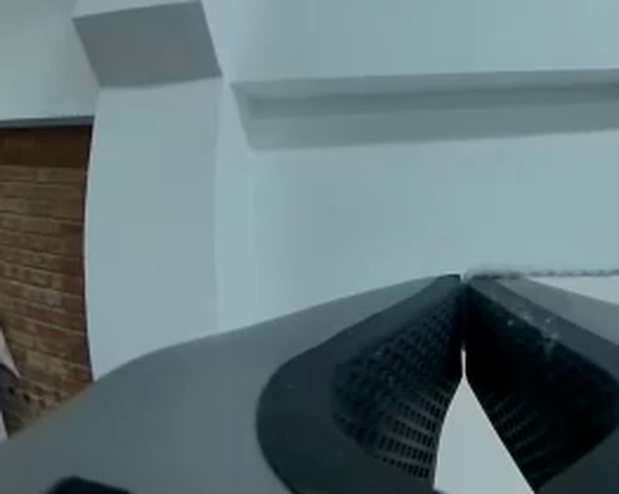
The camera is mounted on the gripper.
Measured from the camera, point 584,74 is 73.4 centimetres away.
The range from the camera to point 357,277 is 104.7 centimetres.
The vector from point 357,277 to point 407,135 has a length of 42.5 centimetres.
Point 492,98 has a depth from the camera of 90.7 centimetres.
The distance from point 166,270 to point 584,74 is 125.6 centimetres.
